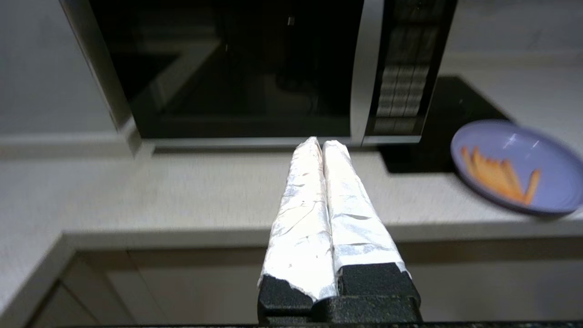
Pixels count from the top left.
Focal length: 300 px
I'd like the distance from the camera to pixel (181, 108). Give it in centimetres. No need to be exact. Spell it out.

forty-nine centimetres

How far away from the viewer does pixel (102, 302) sit in centimetres? No need to be exact. Spell it out.

fifty-three centimetres

How much farther from the viewer is pixel (173, 126) than pixel (499, 181) in centimetres? No need to be exact. Spell it out.

seven centimetres

Find out if pixel (231, 136) is farther than 20 centimetres from the camera
Write 1 for yes and 0 for no.

1

Estimate the distance from the camera to pixel (558, 184). Give it in centimetres. No need to be exact. Spell it out.

forty-four centimetres

